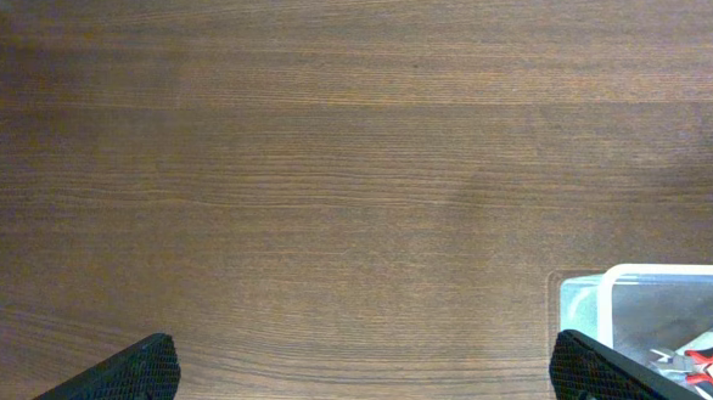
The Euclidean distance from the gripper fingertips to the pliers is thirty-eight centimetres.
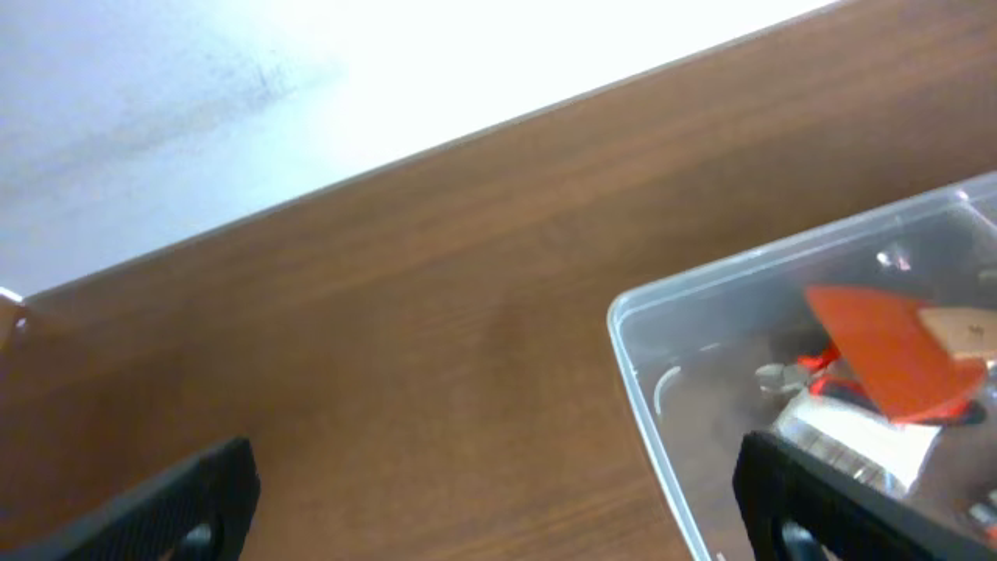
The Euclidean distance from the gripper fingertips to the container at [714, 321] is twenty-nine centimetres.
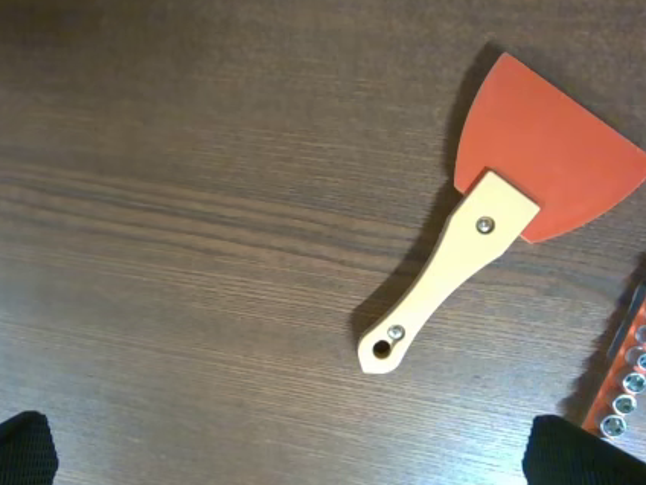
The Euclidean distance from the gripper fingertips to the red scraper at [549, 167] is twenty-three centimetres.
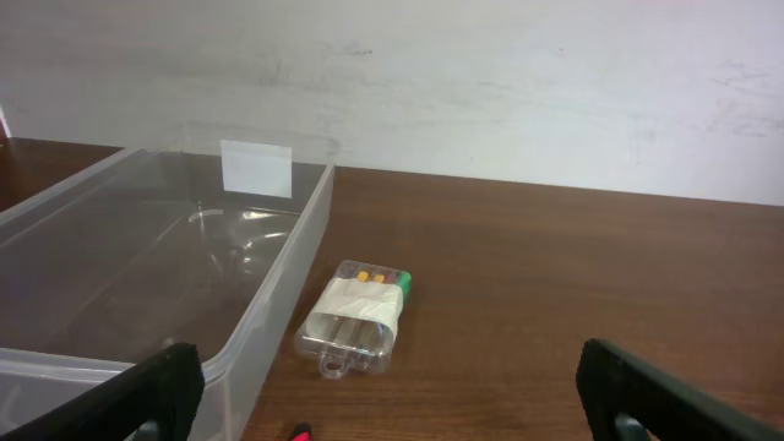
The Euclidean distance from the gripper fingertips to the container at [347, 332] is twenty-four centimetres.
